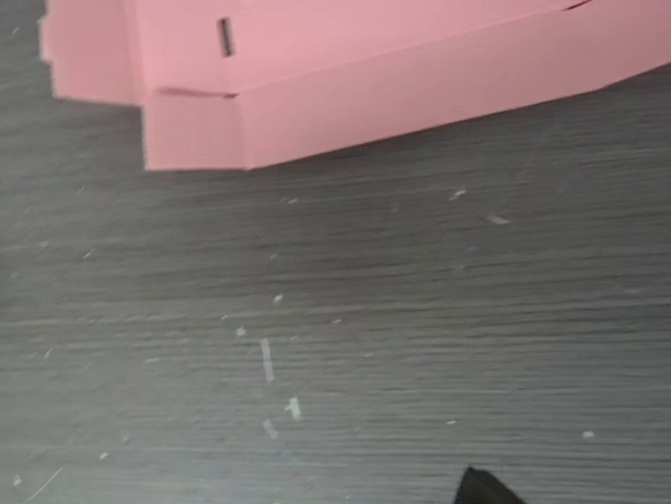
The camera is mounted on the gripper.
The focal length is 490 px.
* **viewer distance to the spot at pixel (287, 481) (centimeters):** 21
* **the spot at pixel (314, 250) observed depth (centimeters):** 22
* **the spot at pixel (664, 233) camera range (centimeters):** 22
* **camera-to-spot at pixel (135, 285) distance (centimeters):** 21
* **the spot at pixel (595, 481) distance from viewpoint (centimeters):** 21
